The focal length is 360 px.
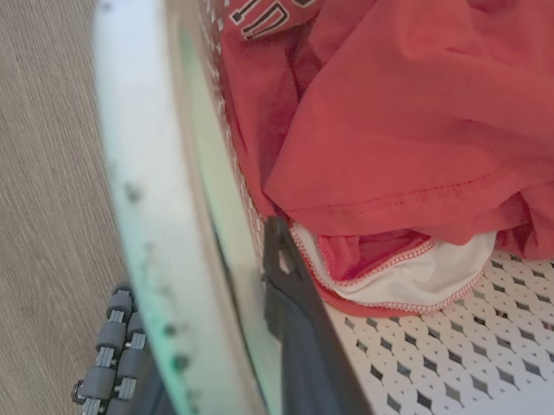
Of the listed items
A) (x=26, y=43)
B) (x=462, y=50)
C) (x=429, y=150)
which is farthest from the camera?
(x=26, y=43)

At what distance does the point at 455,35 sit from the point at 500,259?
0.443 feet

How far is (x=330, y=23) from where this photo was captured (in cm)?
13.1

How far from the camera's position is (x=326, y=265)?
0.523ft

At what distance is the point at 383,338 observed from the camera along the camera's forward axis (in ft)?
0.56

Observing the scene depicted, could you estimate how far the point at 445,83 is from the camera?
117 mm

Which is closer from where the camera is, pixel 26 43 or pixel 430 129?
pixel 430 129

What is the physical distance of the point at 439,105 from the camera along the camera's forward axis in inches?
4.84

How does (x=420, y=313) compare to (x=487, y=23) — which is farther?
(x=420, y=313)

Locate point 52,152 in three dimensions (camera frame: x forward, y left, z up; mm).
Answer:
(342, 225, 56)

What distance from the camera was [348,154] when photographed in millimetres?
137

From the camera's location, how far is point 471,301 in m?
0.18

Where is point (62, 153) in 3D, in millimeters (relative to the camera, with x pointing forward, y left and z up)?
(345, 216, 54)

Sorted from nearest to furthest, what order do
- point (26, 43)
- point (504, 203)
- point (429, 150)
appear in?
point (429, 150), point (504, 203), point (26, 43)

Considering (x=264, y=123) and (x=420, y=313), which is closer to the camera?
(x=264, y=123)

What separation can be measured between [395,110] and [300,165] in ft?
0.13

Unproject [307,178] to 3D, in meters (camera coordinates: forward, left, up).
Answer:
(0.140, -0.012, 0.012)

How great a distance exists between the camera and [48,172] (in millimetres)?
347

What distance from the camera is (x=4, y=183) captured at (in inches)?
13.47

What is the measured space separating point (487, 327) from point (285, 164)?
125 millimetres

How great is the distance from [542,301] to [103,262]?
0.38m

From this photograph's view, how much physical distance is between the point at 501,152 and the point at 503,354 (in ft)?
0.29

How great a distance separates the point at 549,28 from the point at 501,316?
129 mm
